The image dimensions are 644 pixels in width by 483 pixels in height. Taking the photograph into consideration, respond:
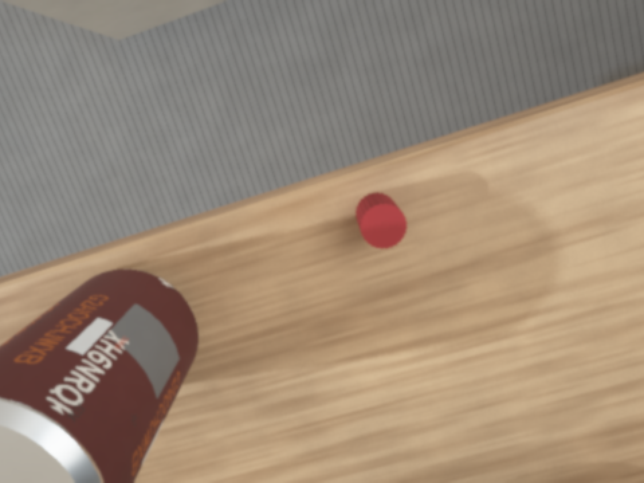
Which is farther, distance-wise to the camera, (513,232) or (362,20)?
(362,20)

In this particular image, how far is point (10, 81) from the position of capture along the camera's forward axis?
1.00 m

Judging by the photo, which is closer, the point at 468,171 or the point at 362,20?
the point at 468,171

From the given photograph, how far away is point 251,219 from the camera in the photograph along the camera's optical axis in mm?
244

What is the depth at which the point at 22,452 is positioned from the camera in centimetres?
13.5

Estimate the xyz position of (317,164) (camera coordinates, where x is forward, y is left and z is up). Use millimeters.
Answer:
(1045, 10, 152)

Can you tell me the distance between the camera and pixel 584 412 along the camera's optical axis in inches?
10.60

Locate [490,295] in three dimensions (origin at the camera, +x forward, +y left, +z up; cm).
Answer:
(25.4, -7.9, -2.6)

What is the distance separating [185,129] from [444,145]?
2.855 ft

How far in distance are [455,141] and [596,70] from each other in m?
0.93

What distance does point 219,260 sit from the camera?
0.25 metres

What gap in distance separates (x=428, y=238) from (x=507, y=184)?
4.2 cm

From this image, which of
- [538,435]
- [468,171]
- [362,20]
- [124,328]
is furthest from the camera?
[362,20]

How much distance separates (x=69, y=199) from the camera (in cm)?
105.9

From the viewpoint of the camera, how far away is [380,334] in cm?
25.9

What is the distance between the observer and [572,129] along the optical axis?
9.25 inches

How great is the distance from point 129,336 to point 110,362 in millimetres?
20
